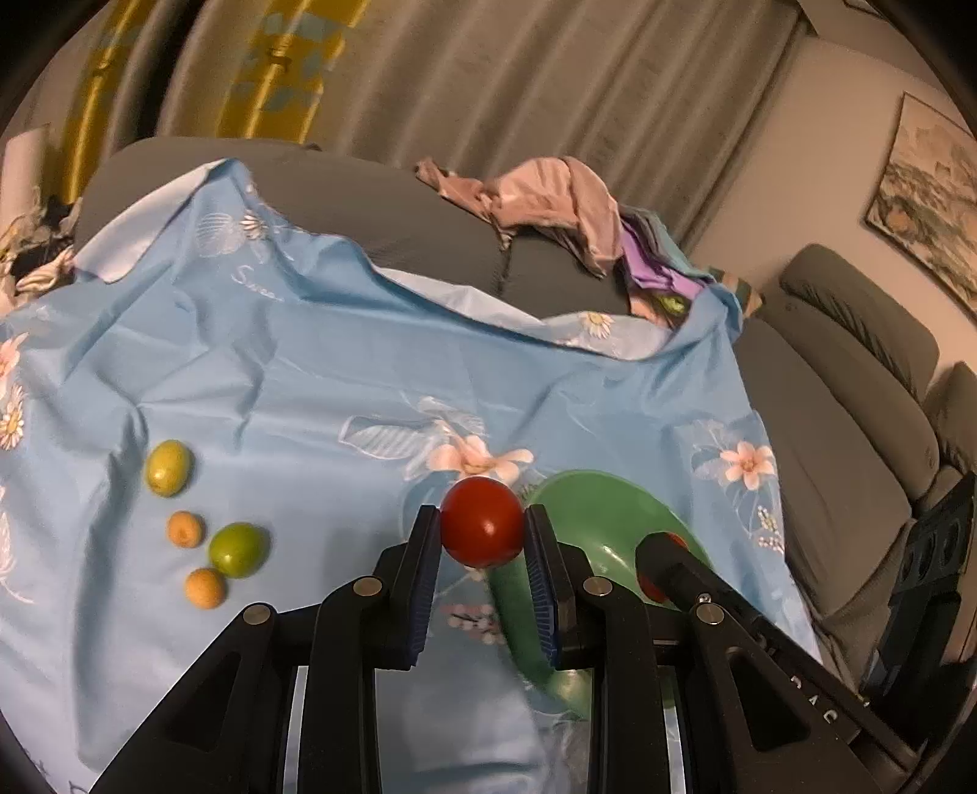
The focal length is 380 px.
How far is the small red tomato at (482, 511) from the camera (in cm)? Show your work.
Real span ≈ 3.0 cm
Edges: (482, 476), (482, 567)
Span in the image = 567 - 476 = 91 px
Depth = focal length × real span / span in the image = 380 × 3.0 / 91 = 12.5 cm
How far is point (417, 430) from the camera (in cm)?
33.0
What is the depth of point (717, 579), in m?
0.107
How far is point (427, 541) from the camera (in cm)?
9.9
